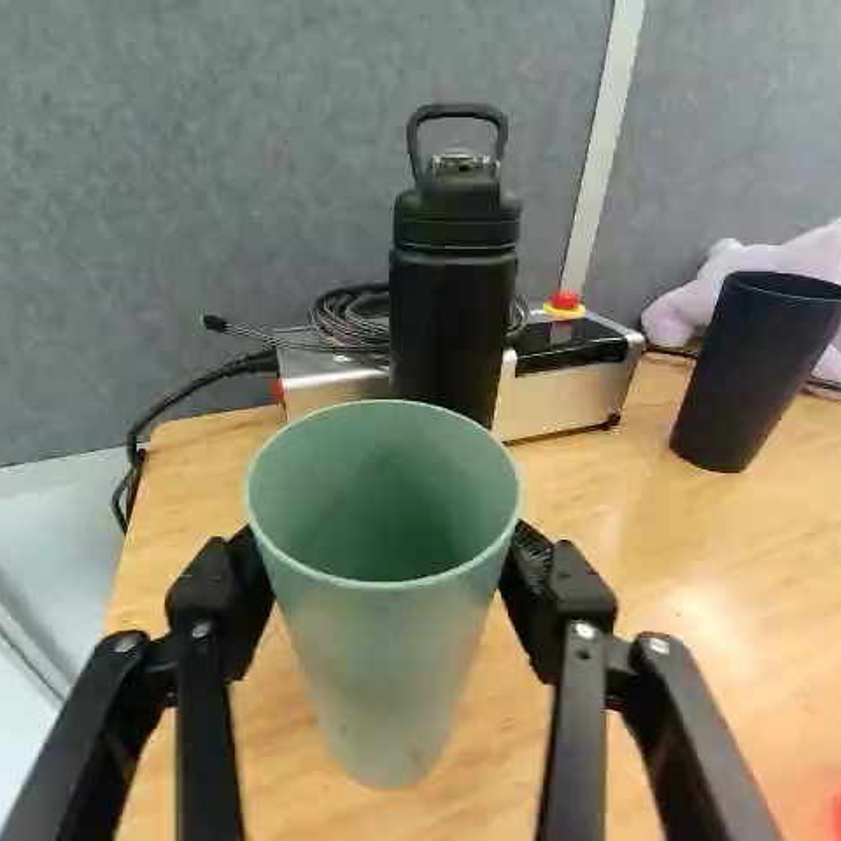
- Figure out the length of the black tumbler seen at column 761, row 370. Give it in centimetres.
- I'd guess 18.2 centimetres.
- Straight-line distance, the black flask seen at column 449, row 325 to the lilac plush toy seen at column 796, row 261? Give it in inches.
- Just about 20.2 inches.
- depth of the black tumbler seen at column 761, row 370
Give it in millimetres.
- I'd say 336 millimetres.
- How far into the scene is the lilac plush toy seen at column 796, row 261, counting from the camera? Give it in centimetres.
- Somewhere near 46.8 centimetres.
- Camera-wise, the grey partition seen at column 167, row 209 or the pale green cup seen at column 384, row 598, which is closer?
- Pretty sure it's the pale green cup.
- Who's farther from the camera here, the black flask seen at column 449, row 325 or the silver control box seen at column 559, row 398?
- Looks like the silver control box.
